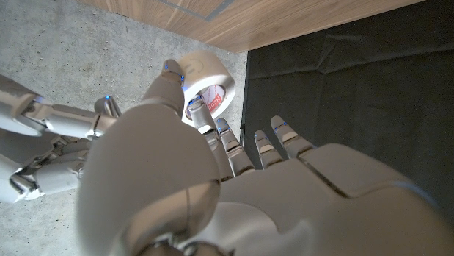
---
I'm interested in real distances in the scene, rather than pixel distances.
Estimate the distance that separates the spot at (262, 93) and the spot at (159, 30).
Somewhere around 47.2 cm.

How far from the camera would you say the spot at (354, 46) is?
About 40.8 cm from the camera.

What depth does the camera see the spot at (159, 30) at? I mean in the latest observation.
Its depth is about 64.7 cm.

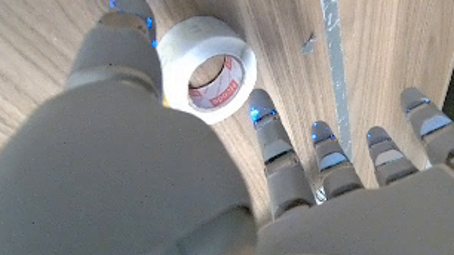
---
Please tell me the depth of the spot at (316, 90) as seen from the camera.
Somewhere near 34.4 cm.

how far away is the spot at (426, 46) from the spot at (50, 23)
Roughly 43.4 cm.

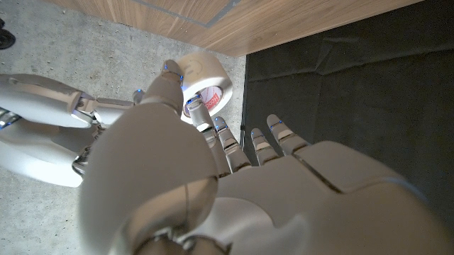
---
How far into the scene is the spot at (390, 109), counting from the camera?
It's about 33.1 cm away.

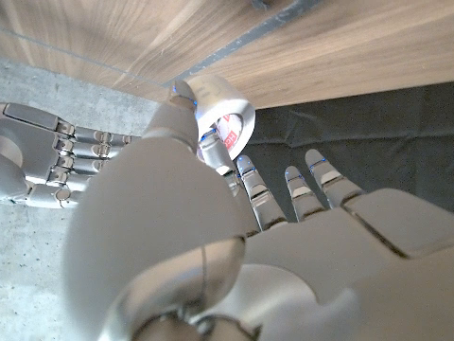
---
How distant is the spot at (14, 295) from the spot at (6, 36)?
They're about 60.5 cm apart.

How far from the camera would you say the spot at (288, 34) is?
Around 27.3 cm.

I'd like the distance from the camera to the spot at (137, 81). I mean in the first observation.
Estimated at 63.6 cm.

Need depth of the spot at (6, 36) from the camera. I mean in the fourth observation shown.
It's about 45.9 cm away.

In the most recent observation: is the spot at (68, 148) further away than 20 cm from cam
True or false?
true

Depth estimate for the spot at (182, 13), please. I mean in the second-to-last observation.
Looks like 43.8 cm.

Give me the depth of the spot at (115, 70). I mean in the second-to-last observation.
The spot at (115, 70) sits about 59.3 cm away.

